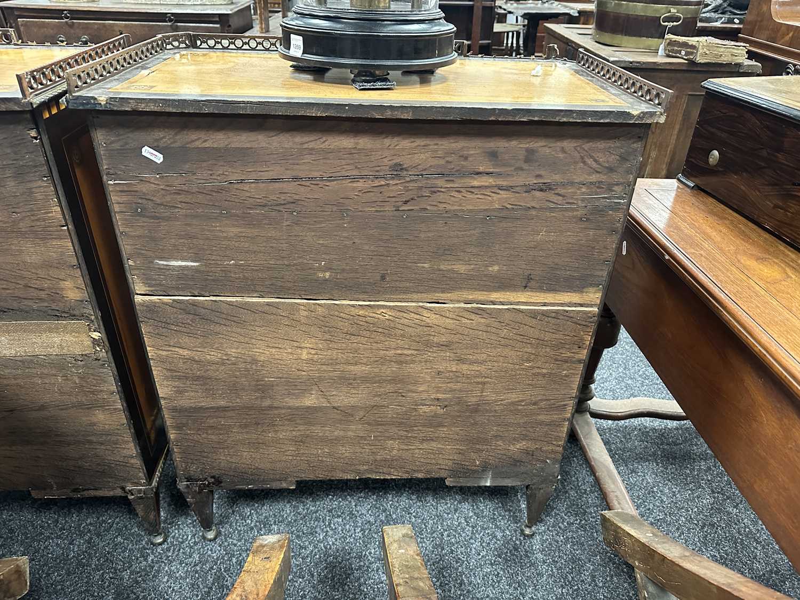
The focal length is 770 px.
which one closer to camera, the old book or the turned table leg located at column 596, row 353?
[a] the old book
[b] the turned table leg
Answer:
[b] the turned table leg
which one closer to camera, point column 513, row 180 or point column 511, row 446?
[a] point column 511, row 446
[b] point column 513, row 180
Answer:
[b] point column 513, row 180
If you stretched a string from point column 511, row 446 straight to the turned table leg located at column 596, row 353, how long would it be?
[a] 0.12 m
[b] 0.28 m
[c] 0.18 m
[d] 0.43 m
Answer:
[d] 0.43 m
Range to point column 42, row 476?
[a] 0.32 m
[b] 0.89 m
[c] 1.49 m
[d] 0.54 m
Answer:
[c] 1.49 m
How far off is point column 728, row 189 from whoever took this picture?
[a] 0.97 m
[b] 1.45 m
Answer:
[b] 1.45 m
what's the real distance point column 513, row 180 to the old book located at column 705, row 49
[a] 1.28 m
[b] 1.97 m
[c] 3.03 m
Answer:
[a] 1.28 m
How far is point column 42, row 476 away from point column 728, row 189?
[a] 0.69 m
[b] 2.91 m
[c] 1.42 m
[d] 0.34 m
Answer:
[c] 1.42 m
